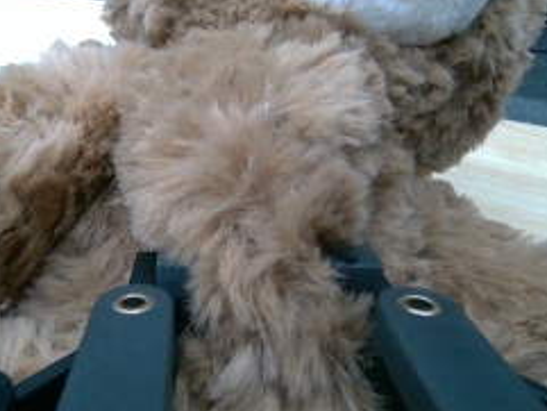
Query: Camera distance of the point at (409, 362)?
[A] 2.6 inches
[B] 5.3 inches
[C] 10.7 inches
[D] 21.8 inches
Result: A
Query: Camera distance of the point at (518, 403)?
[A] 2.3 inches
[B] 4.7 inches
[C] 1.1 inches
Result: A
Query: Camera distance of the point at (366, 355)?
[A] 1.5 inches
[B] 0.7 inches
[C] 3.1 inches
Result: C
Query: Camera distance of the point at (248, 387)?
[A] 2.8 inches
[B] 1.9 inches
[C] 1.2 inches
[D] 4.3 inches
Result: A
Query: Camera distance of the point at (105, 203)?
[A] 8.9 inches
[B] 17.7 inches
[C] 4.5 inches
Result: C
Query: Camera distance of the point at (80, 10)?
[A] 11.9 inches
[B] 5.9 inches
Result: A
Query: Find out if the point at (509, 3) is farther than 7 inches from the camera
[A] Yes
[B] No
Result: B
